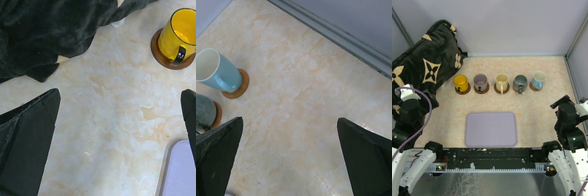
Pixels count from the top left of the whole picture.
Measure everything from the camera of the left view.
whats the distance gripper tips -> the yellow cup at <185, 30>
Measure in metres. 0.380
